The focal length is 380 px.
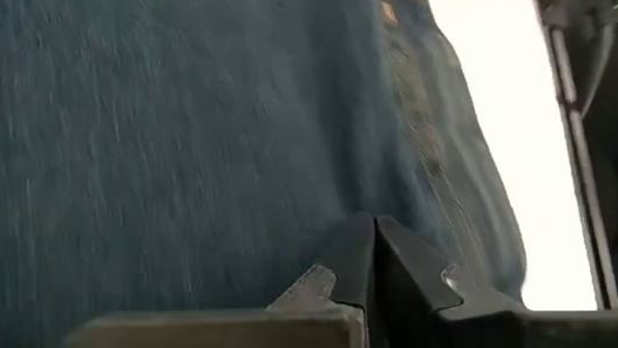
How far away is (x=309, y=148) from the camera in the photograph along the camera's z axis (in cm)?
11.7

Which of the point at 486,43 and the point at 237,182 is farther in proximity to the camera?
the point at 486,43

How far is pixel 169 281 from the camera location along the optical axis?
0.09 meters

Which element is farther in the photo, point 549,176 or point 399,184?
point 549,176

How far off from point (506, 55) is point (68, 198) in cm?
17.8

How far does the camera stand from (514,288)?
0.13 metres

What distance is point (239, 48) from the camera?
116 millimetres

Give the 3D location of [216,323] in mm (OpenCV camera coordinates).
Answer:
(-9, 14, 36)

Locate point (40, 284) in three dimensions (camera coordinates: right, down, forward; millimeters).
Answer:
(-56, 23, 84)

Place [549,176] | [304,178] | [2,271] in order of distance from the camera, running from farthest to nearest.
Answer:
1. [549,176]
2. [304,178]
3. [2,271]

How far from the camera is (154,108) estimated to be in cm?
10.1

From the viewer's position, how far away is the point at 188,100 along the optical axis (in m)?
0.10

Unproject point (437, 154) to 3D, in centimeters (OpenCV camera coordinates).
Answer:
(4.6, -0.7, 13.1)

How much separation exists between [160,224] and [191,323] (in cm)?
6.3

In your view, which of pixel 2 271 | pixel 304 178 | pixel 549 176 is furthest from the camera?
pixel 549 176

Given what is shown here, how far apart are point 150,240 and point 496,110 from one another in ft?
0.48

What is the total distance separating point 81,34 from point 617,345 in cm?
12.1

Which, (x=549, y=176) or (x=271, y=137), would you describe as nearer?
(x=271, y=137)

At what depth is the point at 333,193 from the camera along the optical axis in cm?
11.5

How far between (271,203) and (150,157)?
33 millimetres

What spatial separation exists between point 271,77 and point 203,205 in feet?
0.15

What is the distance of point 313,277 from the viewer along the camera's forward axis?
70 millimetres

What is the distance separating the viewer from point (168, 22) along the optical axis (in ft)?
0.36
